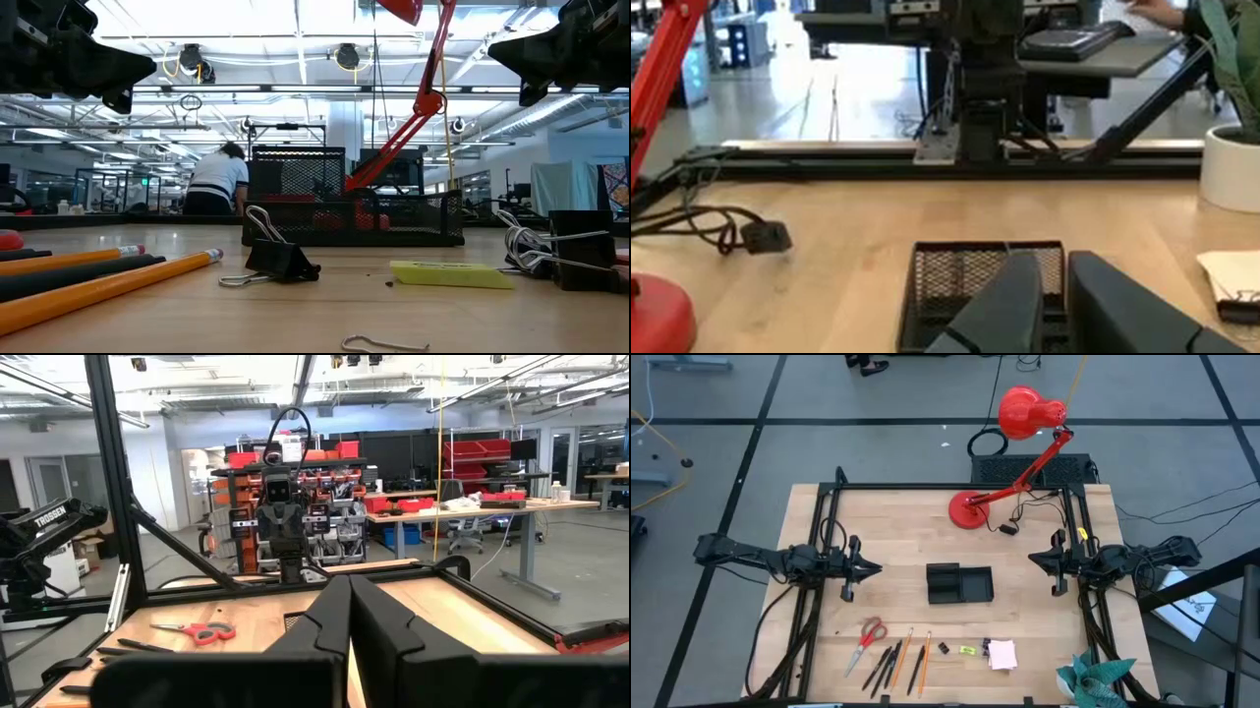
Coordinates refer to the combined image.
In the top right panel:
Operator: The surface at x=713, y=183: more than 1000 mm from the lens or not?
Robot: no
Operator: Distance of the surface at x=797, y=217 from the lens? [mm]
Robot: 647 mm
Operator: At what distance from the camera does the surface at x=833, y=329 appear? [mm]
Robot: 448 mm
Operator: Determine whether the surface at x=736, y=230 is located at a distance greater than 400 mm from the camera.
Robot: yes
